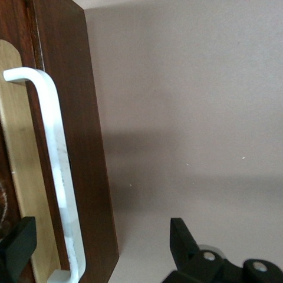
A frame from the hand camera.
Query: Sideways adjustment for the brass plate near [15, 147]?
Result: 59 millimeters left or so.
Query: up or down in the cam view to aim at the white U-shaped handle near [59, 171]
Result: Up, as the camera sees it.
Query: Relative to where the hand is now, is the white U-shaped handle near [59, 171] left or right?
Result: I'd say left.
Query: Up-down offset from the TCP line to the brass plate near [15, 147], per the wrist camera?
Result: It's 60 millimeters up.
